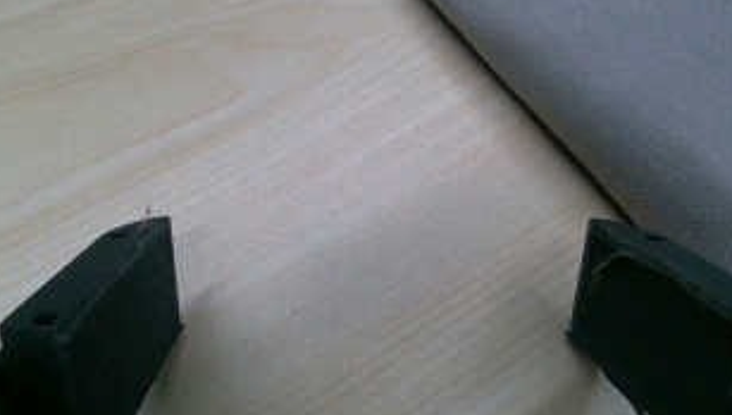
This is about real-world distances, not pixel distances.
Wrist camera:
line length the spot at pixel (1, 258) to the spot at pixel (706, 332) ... 12.8cm
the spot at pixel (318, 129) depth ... 12.6cm
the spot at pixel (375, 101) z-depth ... 13.1cm
